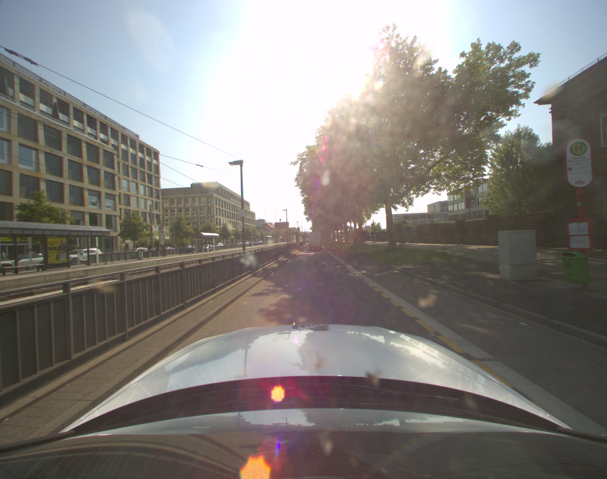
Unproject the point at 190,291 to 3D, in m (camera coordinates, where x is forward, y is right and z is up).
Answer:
(4.83, -2.50, -1.13)

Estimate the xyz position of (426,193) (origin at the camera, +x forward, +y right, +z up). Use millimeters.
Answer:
(25817, 13459, 5056)

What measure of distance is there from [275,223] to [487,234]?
68.2 ft

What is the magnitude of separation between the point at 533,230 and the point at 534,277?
1.37 metres

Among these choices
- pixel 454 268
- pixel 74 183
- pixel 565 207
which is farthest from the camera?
pixel 74 183

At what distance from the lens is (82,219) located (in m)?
35.3

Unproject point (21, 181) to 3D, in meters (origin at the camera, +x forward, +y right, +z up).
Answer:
(27.94, -35.25, 6.87)

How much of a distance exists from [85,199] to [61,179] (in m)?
4.02

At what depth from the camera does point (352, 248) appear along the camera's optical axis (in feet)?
88.6

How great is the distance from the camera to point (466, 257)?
42.1ft

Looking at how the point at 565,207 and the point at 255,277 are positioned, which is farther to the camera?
the point at 565,207

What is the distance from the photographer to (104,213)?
127 feet

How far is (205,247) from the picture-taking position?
121 ft

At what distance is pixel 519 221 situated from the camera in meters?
17.3

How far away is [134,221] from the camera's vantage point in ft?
118

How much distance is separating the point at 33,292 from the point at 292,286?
1031 cm

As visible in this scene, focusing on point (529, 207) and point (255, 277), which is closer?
point (255, 277)

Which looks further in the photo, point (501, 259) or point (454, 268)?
point (454, 268)

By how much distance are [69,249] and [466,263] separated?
25385 mm

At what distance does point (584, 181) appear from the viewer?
536 cm

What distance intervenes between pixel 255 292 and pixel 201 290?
168 centimetres

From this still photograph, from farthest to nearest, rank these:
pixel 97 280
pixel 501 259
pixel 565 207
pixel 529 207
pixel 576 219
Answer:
pixel 529 207 > pixel 565 207 > pixel 97 280 > pixel 501 259 > pixel 576 219

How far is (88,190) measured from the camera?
3647 cm
